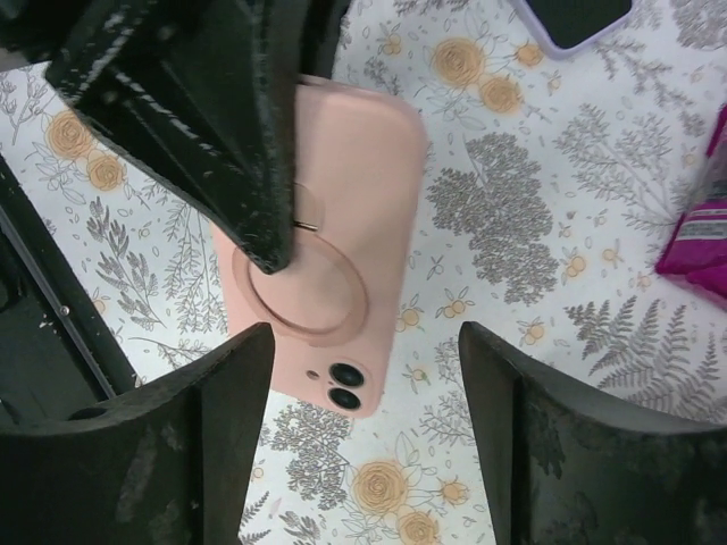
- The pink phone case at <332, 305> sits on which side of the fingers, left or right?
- left
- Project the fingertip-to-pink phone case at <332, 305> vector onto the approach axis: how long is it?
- 2 centimeters
